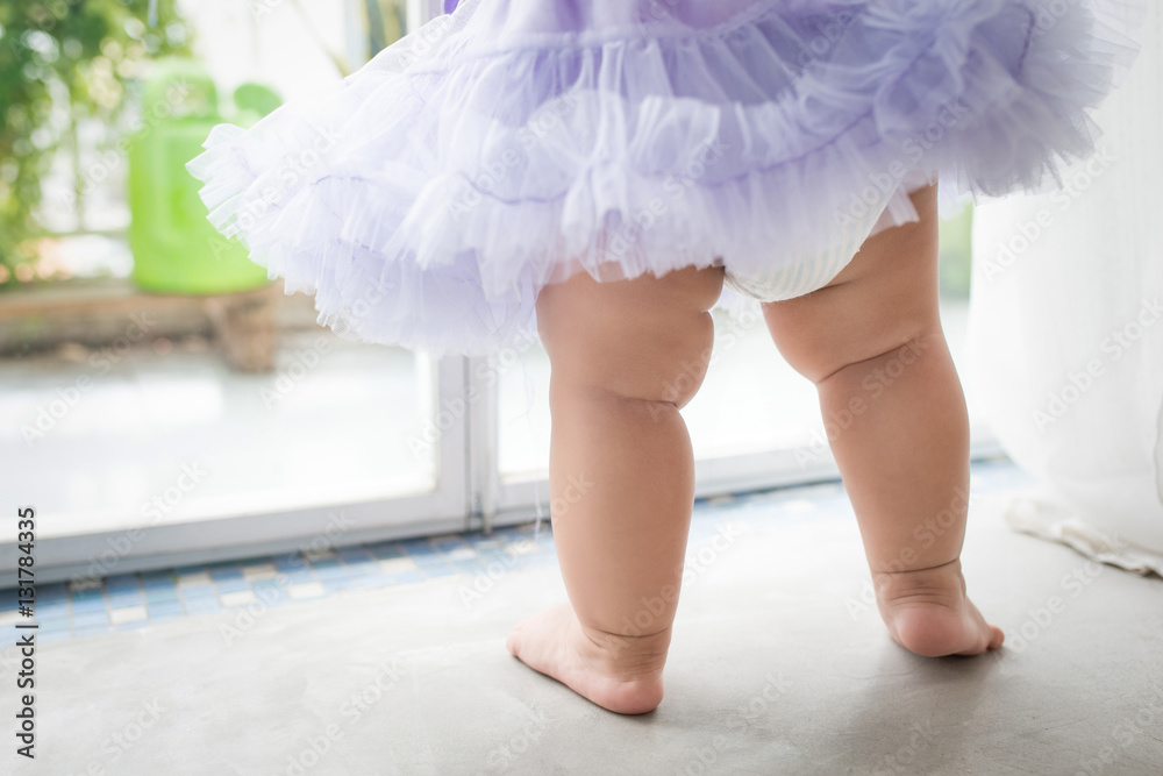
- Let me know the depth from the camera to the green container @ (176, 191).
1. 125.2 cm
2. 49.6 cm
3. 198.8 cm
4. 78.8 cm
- 3
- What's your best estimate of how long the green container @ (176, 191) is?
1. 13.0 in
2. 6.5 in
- 1
